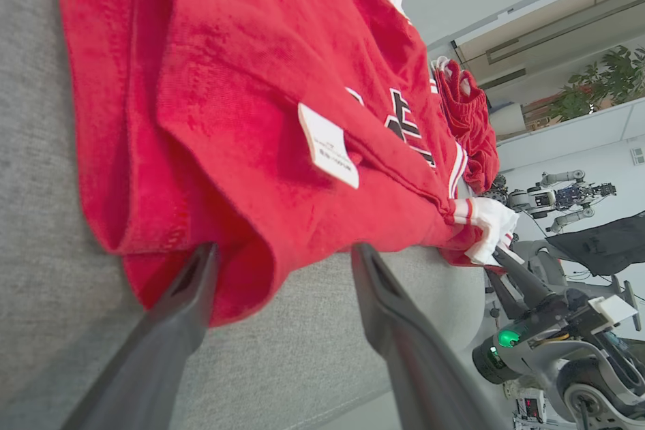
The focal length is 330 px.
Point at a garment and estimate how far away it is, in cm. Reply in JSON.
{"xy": [639, 229], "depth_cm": 140.2}
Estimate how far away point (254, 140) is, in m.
0.12
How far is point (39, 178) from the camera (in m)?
0.08
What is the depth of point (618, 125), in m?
2.49
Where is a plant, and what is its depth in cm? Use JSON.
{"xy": [618, 82], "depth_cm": 317.6}
